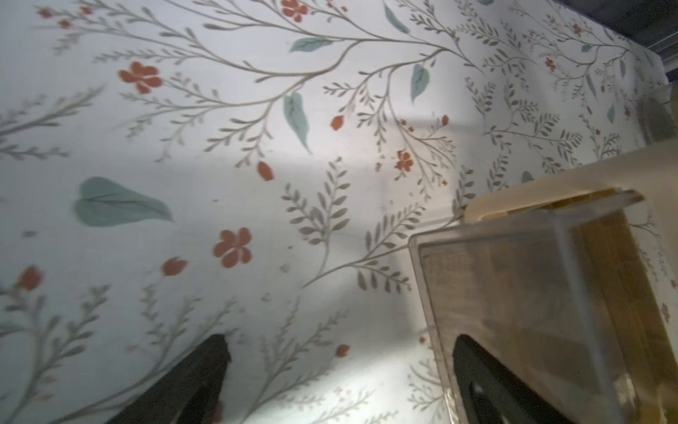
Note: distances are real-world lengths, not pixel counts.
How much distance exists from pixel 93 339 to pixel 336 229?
101 mm

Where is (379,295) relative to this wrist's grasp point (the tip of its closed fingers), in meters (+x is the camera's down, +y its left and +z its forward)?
(-0.009, -0.021, 0.031)

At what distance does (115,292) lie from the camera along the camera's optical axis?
88 mm

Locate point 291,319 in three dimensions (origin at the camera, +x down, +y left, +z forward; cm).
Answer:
(4.6, 2.2, 10.9)

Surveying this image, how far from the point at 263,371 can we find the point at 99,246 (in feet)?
0.257

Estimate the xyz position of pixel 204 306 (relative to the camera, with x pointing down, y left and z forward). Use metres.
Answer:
(0.037, 0.055, 0.098)

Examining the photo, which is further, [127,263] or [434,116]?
[434,116]

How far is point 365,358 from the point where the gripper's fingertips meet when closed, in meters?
0.032

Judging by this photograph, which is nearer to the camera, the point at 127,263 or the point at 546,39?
the point at 127,263

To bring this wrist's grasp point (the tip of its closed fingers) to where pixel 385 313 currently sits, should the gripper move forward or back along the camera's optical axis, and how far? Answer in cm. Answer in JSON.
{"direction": "forward", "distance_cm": 3.1}

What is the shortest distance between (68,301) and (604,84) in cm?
47.1

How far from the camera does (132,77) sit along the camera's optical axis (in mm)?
103

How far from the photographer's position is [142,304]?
91 millimetres

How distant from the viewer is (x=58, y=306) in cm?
8.2

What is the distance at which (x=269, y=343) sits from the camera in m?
0.104

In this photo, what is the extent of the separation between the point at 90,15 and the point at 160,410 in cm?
14.5

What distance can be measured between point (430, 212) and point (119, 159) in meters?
0.157

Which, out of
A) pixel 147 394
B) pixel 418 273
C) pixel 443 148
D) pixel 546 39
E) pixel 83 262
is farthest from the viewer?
pixel 546 39

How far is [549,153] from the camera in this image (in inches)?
8.21

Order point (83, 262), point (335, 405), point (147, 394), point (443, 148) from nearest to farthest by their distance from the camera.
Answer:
point (147, 394) < point (83, 262) < point (335, 405) < point (443, 148)

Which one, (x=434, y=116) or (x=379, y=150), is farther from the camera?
(x=434, y=116)

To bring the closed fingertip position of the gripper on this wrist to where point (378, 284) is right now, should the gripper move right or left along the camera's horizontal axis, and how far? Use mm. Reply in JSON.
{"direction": "right", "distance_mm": 21}

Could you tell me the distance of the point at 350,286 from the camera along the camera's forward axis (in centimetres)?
12.2

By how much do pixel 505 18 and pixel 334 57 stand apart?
19.3 cm

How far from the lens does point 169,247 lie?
0.318 feet

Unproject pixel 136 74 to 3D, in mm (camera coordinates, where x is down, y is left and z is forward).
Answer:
(-56, 88, 103)

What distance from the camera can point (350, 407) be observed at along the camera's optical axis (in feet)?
0.366
